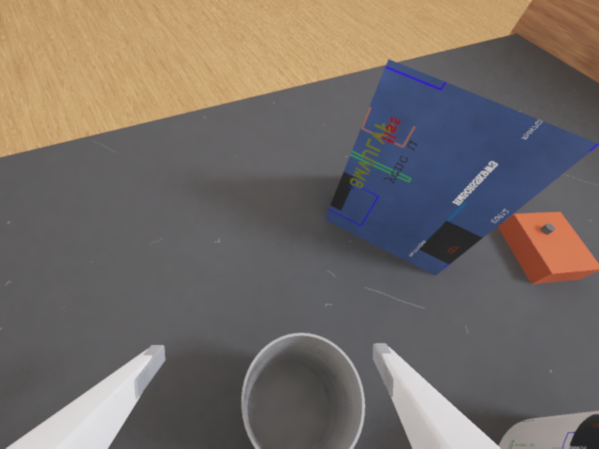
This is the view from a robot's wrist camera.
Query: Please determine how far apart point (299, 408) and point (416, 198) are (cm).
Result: 16 cm
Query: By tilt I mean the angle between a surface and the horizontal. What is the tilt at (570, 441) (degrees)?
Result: 88°
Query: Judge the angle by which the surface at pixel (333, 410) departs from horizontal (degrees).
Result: 87°
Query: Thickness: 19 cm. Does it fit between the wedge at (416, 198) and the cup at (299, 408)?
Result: nope
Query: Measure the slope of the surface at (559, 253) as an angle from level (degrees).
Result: 0°
